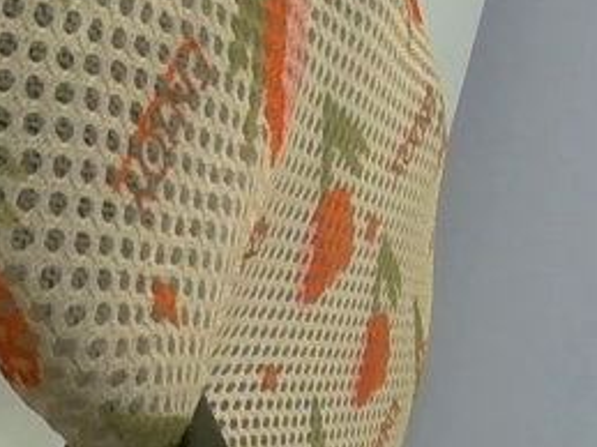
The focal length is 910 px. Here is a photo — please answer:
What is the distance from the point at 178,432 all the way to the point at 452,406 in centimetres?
66.9

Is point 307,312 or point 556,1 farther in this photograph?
point 556,1

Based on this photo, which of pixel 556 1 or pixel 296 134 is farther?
pixel 556 1

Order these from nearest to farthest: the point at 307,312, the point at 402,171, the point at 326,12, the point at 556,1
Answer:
the point at 326,12
the point at 307,312
the point at 402,171
the point at 556,1

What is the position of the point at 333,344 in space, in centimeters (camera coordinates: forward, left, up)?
(18.7, -0.7, -2.5)

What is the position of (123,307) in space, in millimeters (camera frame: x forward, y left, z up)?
(95, 19, -9)

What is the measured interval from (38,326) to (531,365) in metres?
0.681

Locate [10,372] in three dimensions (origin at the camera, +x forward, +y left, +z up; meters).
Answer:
(0.089, 0.030, -0.015)

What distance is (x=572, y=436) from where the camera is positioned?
71.8 cm

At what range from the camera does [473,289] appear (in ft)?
2.444

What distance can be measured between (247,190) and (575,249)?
0.640 m

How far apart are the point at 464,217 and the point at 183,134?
66.3 centimetres

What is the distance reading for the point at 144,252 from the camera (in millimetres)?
98

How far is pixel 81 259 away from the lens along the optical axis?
90 millimetres

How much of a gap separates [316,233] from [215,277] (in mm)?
60

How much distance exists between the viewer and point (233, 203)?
0.374 ft

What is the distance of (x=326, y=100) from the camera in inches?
6.19

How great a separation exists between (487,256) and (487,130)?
10.0cm

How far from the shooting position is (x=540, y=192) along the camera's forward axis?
2.400 ft

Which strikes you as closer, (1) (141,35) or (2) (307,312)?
(1) (141,35)

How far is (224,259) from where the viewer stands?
11.4 cm

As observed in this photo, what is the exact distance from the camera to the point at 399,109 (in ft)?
0.619

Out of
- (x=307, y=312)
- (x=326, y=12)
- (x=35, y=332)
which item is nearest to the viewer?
(x=35, y=332)
